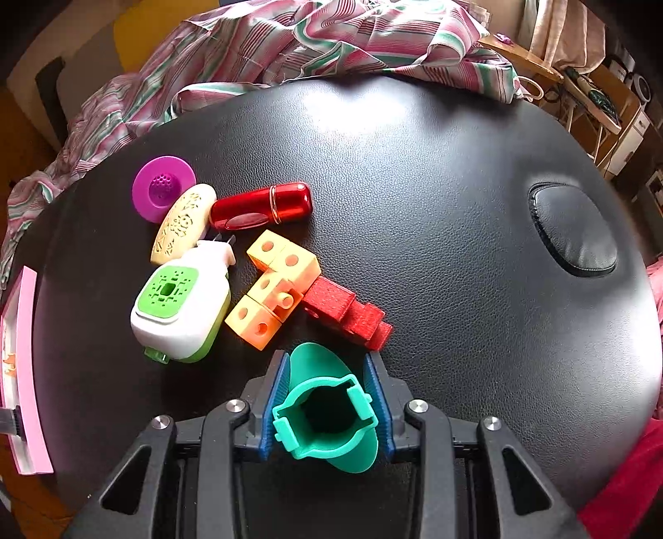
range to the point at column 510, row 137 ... 19.7 centimeters
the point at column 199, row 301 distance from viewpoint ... 11.6 centimeters
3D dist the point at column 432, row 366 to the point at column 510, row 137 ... 27.6 centimeters
